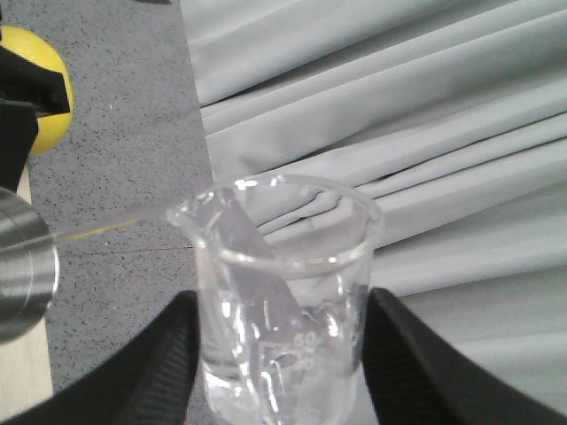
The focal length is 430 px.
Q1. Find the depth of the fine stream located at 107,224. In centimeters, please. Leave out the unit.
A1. 40.1

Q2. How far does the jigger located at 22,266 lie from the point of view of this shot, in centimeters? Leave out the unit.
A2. 13.3

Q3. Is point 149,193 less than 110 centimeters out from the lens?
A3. Yes.

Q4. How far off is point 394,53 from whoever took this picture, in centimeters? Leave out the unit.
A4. 54.6

